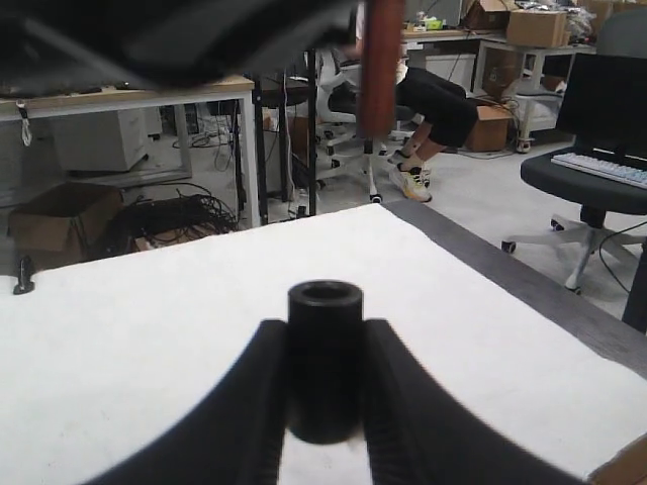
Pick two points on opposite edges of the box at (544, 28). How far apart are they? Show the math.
Real size ≈ 31.9 cm
Endpoints: (508, 27), (565, 30)
Size in pixels = √((565 - 508)² + (30 - 27)²) = 57 px
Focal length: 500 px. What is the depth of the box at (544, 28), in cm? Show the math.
Distance from the camera = focal length × real size / size in pixels = 500 × 31.9 / 57 = 279.8 cm
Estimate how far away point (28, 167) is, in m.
2.838
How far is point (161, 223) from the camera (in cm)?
194.6
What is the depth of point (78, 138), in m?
2.760
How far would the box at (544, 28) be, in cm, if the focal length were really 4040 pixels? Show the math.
Distance from the camera = focal length × real size / size in pixels = 4040 × 31.9 / 57 = 2261.0 cm
